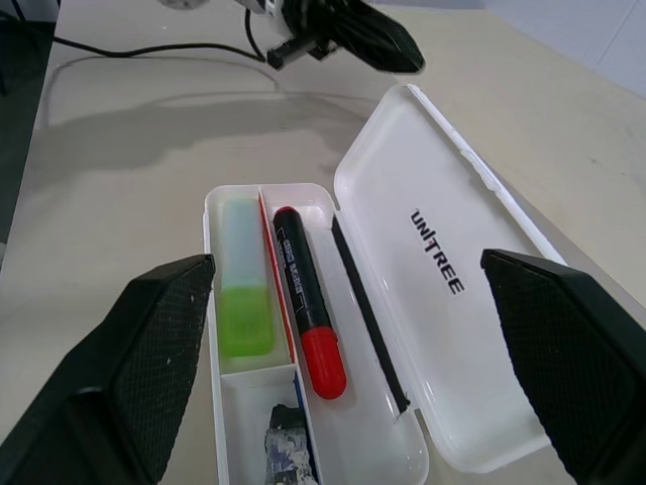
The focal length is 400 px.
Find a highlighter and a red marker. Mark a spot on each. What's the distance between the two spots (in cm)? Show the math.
Highlighter: pixel (243, 292), depth ≈ 22.3 cm
Red marker: pixel (308, 305), depth ≈ 22.2 cm
Offset in the image plane ≈ 3.7 cm
Depth offset = 22.3 - 22.2 = 0.1 cm
Distance = √(offset in the image plane² + depth offset²) = √(3.7² + 0.1²) = 3.7 cm
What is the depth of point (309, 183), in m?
0.300
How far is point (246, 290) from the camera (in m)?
0.224
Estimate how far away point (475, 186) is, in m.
0.186
